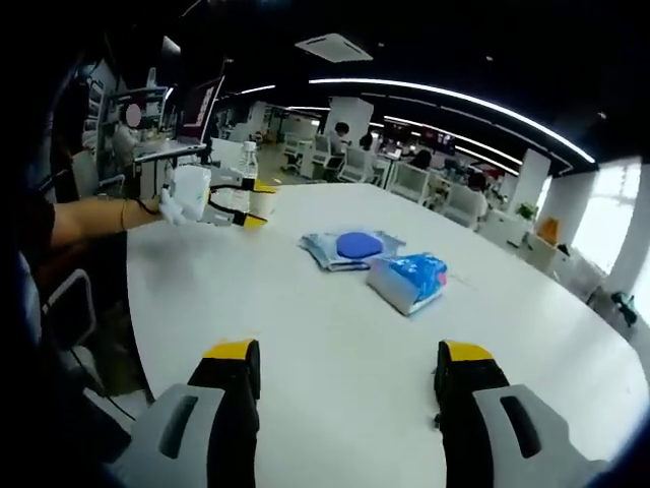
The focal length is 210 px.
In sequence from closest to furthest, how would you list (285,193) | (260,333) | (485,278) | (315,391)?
(315,391)
(260,333)
(485,278)
(285,193)

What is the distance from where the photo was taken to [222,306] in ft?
0.829

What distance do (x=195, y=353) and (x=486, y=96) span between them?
200.31 inches

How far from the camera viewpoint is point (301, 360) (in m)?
0.220

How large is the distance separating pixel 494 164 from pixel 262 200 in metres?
5.958

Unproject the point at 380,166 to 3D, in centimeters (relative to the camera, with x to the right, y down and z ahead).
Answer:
(70.9, -153.3, 376.5)

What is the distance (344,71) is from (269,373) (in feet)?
18.743

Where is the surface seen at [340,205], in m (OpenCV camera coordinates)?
(-0.005, -0.151, 0.750)

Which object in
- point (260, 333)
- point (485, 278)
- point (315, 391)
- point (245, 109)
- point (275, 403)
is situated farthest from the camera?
point (245, 109)

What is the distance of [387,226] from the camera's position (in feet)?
2.240

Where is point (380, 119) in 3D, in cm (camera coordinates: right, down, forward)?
(99.8, -338.6, 486.7)

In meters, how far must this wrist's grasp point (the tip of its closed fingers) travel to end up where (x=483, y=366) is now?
0.077

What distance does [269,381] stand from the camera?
0.608 ft

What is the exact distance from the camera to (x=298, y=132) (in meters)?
5.016

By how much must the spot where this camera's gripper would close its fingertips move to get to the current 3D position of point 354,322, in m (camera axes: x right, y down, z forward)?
(0.007, 0.049, 0.166)

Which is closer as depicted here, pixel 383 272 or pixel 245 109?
pixel 383 272

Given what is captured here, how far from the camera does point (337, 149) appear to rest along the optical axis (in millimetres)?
3819

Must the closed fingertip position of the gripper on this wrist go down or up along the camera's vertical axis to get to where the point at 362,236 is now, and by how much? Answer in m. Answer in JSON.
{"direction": "up", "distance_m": 0.084}

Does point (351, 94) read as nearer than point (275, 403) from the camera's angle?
No

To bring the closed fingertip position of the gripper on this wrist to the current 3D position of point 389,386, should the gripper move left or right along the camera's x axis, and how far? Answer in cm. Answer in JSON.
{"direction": "right", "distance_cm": 4.4}

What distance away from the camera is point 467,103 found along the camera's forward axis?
137.10 inches

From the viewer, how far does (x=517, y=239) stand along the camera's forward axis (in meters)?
2.664

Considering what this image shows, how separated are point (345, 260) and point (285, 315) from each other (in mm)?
166

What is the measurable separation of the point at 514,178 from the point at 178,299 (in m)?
6.047

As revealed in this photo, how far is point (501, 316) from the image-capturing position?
1.224 feet

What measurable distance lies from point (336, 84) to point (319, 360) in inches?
241.31

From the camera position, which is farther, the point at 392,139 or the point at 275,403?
the point at 392,139
